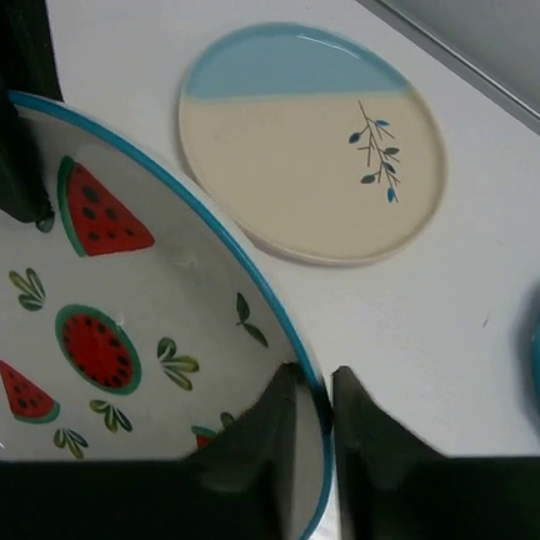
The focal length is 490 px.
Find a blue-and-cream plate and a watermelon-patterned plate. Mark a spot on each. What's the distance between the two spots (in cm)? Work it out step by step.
Blue-and-cream plate: pixel (308, 136), depth ~ 36.9 cm
Watermelon-patterned plate: pixel (113, 330), depth ~ 18.6 cm
Gap across the image ~ 15.3 cm
Depth gap = 36.9 - 18.6 = 18.3 cm
Distance = sqrt(gap across the image**2 + depth gap**2) = sqrt(15.3**2 + 18.3**2) = 23.9 cm
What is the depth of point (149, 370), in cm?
18.8
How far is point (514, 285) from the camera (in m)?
0.39
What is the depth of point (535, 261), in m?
0.41
